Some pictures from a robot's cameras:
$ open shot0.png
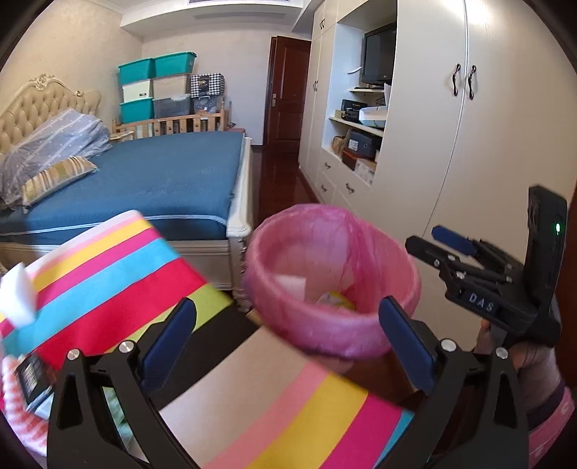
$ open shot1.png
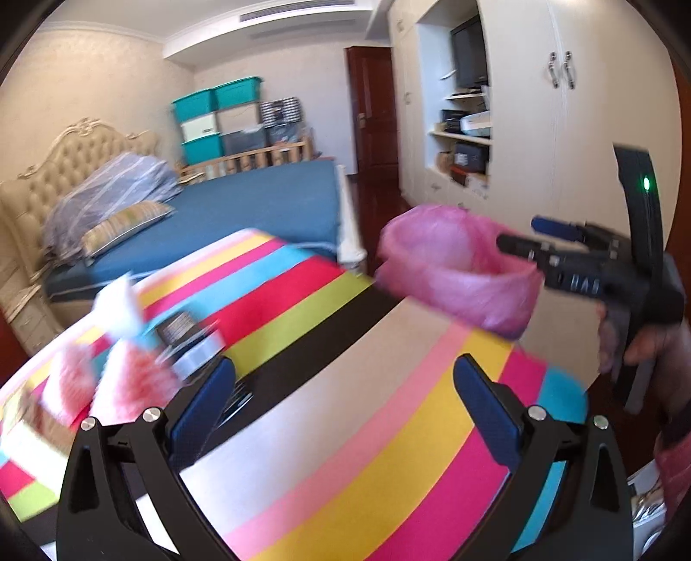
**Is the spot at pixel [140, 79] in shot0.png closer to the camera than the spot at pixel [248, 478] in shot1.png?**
no

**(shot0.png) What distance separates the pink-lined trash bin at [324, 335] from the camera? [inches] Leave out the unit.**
8.4

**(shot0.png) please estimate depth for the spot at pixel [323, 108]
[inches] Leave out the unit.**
70.9

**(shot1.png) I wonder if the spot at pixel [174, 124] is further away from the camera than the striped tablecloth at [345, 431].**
yes

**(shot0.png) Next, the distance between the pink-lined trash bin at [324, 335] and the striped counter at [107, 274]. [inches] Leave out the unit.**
11.6

